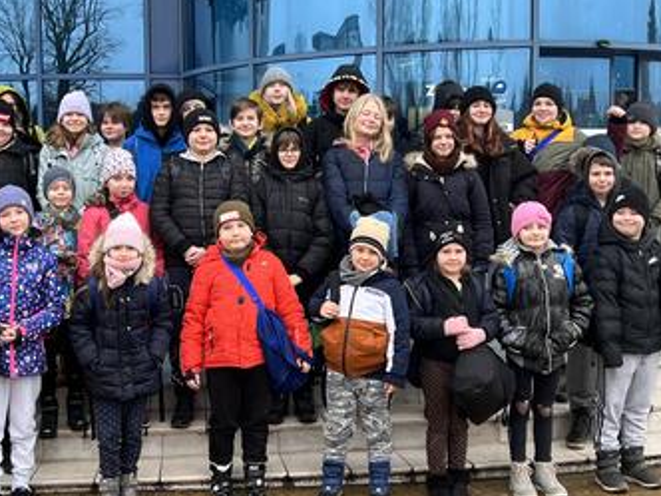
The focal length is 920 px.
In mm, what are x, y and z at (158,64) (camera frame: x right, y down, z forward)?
(-2048, -2178, 10799)

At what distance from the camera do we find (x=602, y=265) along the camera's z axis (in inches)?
207

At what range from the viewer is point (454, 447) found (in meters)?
5.00

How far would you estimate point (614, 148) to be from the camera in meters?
7.01

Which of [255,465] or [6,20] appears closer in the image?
[255,465]

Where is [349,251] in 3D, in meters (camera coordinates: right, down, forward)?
(0.10, 0.02, 5.06)

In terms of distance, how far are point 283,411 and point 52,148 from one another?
2168 millimetres

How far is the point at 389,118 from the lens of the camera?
18.0 ft

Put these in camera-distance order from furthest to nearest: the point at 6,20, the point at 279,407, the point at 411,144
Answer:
1. the point at 6,20
2. the point at 411,144
3. the point at 279,407

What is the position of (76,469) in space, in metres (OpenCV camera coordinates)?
(-1.47, 1.28, 5.26)

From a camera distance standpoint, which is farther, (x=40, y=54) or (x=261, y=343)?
(x=40, y=54)

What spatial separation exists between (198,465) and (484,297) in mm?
1913

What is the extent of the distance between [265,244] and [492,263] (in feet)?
4.21

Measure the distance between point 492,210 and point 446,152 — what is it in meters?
0.56

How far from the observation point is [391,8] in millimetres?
9193

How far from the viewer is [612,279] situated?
523 cm

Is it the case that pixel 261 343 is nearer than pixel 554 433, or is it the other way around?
pixel 261 343

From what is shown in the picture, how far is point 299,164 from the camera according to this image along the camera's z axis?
17.7ft

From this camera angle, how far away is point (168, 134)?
5704mm

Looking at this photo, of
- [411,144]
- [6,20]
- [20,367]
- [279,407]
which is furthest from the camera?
[6,20]

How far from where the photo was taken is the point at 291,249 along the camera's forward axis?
5361mm

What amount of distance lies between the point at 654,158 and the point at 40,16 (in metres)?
7.27

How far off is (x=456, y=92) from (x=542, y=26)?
3.25 metres
